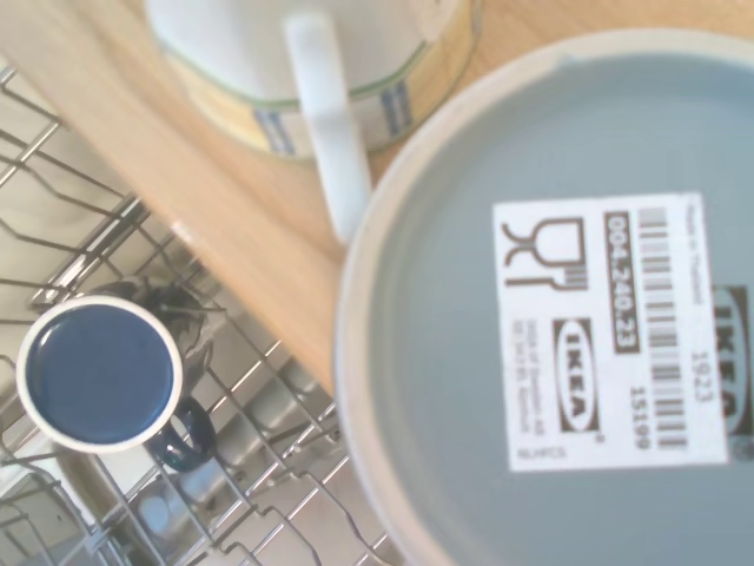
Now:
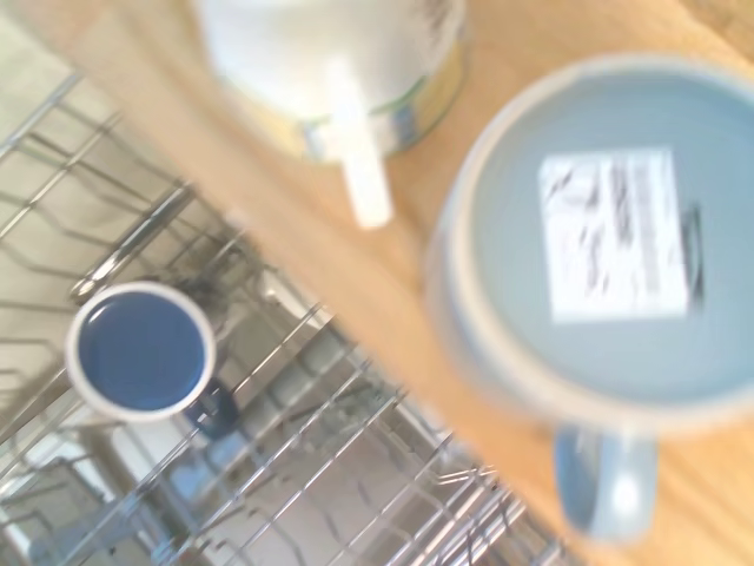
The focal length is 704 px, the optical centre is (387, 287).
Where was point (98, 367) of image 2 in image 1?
[51, 390]
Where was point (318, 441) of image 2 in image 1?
[303, 466]
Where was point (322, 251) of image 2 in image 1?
[293, 273]
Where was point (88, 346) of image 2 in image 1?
[38, 371]
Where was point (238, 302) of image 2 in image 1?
[214, 311]
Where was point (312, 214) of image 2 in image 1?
[281, 224]
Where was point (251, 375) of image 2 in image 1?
[229, 393]
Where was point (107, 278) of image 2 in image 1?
[73, 285]
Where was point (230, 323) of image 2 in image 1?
[205, 335]
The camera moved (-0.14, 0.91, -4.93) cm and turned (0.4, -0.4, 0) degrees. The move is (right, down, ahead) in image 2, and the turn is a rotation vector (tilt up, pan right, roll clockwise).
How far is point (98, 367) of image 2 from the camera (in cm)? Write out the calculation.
Same point in image 1: (51, 390)
Lens distortion: small
With the camera's turn undone = (51, 390) rotated by (-0.4, 0.4, 0) degrees = (57, 395)
Disparity in x = 57 - 98 = -41 px
Pixels from centre = 57 - 387 = -330 px
Depth = (focal length * move right - pixels from centre * move ahead) / disparity = (704 * (-0.14) - (-330) * (-4.93)) / (-41) = (-98.56 - 1626.9) / (-41) = -1725.46 / (-41) = 42.1 cm
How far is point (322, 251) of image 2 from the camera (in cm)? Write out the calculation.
Same point in image 1: (293, 273)
Lens distortion: small
With the camera's turn undone = (293, 273) rotated by (-0.4, 0.4, 0) degrees = (298, 278)
Disparity in y = 278 - 251 = 27 px
Pixels from centre = 278 - 287 = -9 px
Depth = (focal length * move down - pixels from centre * move ahead) / disparity = (704 * 0.91 - (-9) * (-4.93)) / 27 = (640.64 - 44.37) / 27 = 596.27 / 27 = 22.1 cm
